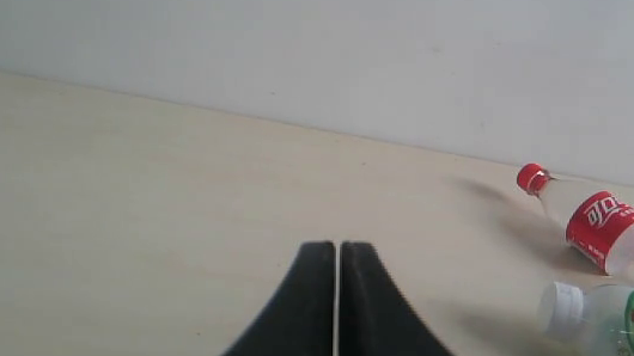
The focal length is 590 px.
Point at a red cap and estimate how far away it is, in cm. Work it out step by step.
Pixel: (532, 178)
Opposite edges: (522, 189), (541, 166)
Apparent span = √((541 − 522)² + (189 − 166)²) = 30 px
Actual span ≈ 3.1 cm
Distance = focal length × actual span / apparent span = 590 × 3.1 / 30 = 61.0 cm
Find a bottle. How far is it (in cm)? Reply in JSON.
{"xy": [633, 333], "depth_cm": 37.8}
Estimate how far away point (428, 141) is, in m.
0.716
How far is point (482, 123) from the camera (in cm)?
70.6
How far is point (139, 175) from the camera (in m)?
0.539
